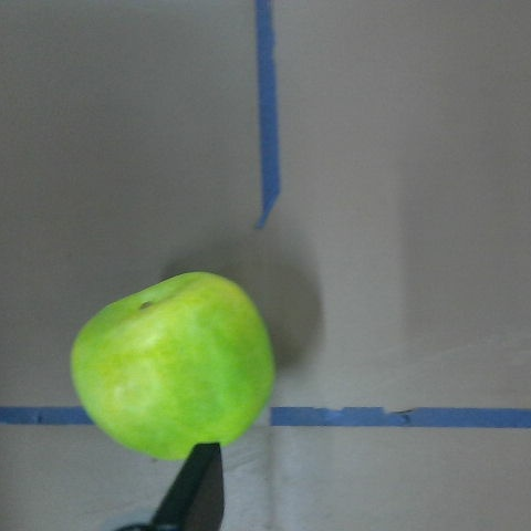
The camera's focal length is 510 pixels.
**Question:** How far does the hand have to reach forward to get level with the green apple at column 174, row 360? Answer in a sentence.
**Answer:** Ignoring sideways offset, the green apple at column 174, row 360 is ahead of the fingertips along the approach axis by 4.2 cm.

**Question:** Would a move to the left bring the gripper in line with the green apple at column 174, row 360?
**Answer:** yes

